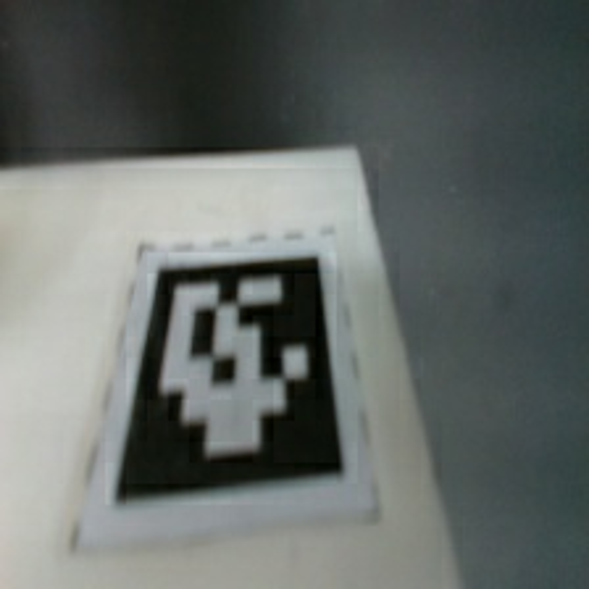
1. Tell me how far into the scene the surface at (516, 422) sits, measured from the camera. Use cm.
20.6 centimetres
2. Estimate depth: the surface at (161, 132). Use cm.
13.6 centimetres
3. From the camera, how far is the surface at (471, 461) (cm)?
21.6 centimetres
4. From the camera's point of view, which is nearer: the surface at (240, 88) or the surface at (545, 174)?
the surface at (240, 88)
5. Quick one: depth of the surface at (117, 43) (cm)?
12.5 centimetres
